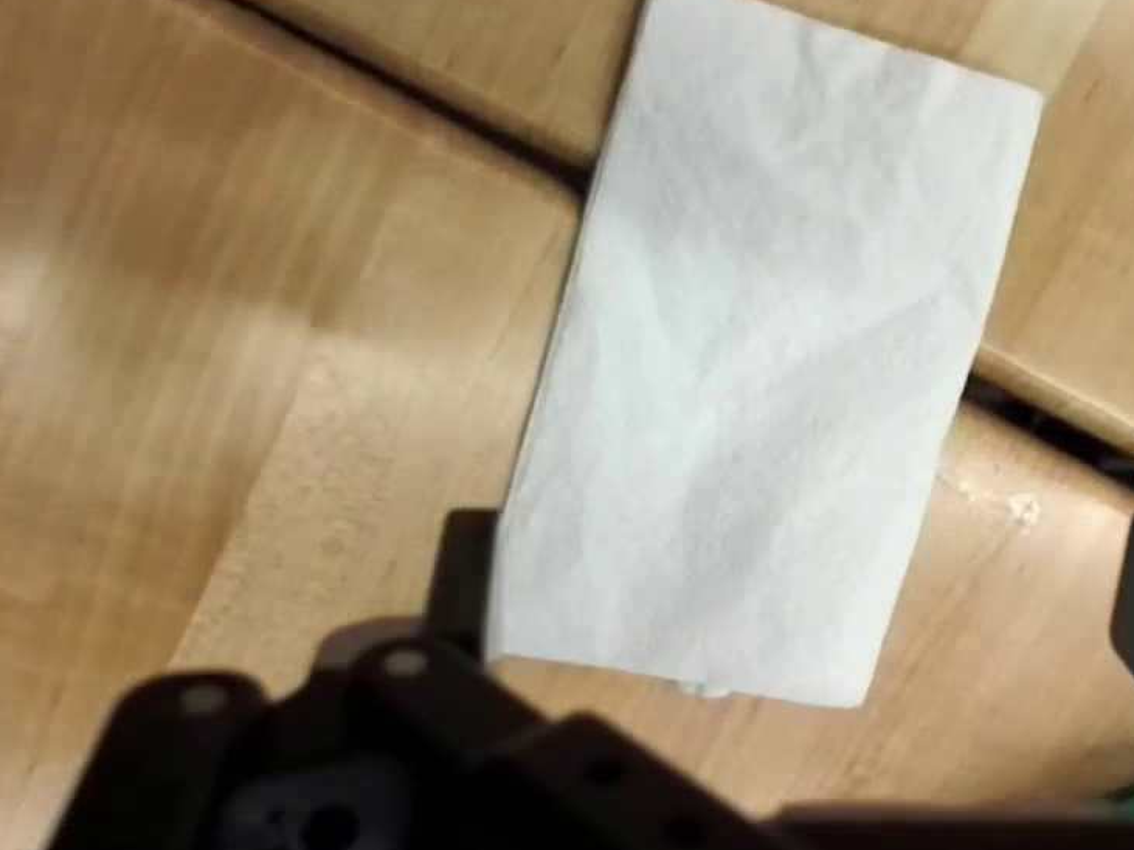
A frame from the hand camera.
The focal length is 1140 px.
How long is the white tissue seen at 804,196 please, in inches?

5.8 in

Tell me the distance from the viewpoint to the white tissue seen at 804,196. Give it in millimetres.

234 mm

